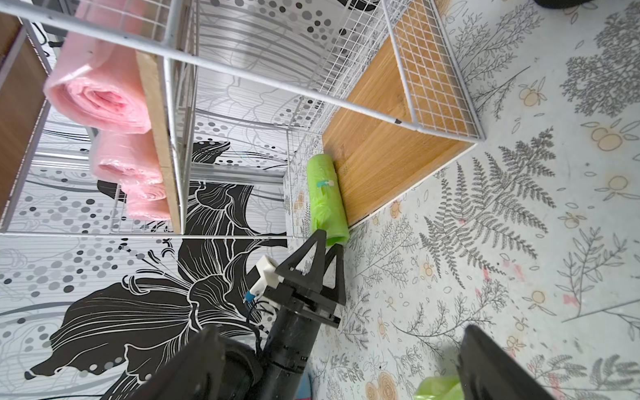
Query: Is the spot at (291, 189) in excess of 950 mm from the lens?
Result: no
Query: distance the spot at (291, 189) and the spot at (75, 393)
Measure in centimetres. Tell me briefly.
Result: Straight-line distance, the spot at (291, 189) to the spot at (75, 393): 54.3 cm.
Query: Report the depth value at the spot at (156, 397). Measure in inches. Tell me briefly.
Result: From the lens, the spot at (156, 397) is about 2.7 in away.
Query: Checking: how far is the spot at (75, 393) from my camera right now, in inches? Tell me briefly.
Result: The spot at (75, 393) has a depth from the camera of 21.8 in.
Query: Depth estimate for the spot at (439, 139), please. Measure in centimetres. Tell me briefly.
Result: The depth of the spot at (439, 139) is 26.6 cm.
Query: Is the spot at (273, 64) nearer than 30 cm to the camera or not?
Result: no
